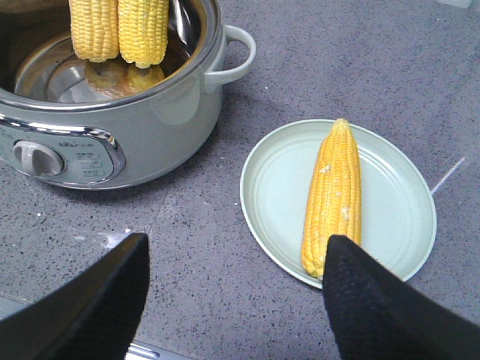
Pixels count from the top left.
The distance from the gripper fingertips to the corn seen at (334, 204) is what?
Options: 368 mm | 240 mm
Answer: 240 mm
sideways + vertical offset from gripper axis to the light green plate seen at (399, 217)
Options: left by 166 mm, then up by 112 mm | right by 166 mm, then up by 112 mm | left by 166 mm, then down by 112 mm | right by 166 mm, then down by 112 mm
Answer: right by 166 mm, then down by 112 mm
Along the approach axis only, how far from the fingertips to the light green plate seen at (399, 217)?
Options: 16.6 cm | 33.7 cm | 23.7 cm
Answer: 23.7 cm
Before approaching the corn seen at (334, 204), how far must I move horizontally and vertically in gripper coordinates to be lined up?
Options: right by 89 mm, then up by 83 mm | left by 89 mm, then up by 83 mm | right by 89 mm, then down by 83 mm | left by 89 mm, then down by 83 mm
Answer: right by 89 mm, then down by 83 mm
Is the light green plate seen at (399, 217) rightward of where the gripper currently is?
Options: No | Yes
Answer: Yes
